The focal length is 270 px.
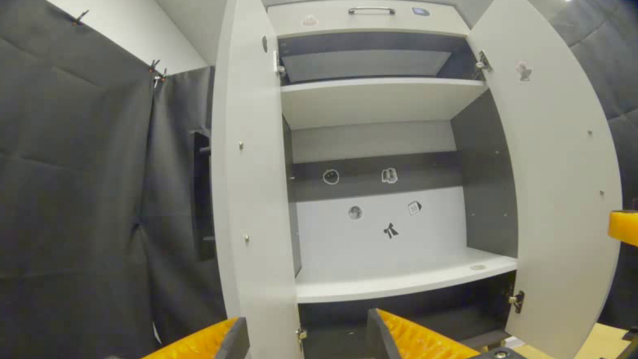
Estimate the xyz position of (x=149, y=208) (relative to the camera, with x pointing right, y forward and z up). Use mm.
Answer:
(-710, 922, -134)

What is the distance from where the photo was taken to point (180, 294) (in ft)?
2.87

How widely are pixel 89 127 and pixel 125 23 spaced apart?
1264 millimetres

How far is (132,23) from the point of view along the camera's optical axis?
3.970 feet

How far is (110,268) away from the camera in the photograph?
2.157 feet

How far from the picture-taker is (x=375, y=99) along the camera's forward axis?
0.58m

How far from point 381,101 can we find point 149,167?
975 mm

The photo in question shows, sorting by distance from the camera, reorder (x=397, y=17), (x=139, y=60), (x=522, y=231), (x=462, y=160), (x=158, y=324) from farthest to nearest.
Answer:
(x=139, y=60) → (x=158, y=324) → (x=462, y=160) → (x=397, y=17) → (x=522, y=231)

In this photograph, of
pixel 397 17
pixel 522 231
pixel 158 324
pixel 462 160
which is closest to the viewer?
pixel 522 231

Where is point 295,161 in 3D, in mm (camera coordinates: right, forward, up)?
(-68, 754, 58)

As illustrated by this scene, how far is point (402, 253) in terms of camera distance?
0.72 meters

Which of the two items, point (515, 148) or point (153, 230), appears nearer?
point (515, 148)

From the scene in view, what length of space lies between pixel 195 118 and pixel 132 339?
43.83 inches

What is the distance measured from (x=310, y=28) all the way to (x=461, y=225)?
2.487 feet

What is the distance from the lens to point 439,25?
50.3cm

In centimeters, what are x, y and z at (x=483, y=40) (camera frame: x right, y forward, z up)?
(38.5, 43.4, 36.8)

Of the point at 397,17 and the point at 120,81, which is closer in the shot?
the point at 397,17

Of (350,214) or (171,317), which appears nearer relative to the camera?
(350,214)

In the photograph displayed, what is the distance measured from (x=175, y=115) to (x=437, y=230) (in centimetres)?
119.7

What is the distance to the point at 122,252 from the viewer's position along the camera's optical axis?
0.74 metres

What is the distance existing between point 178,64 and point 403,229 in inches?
95.77

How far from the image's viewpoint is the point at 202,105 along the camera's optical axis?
1.09 m

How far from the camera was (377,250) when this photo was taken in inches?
28.29
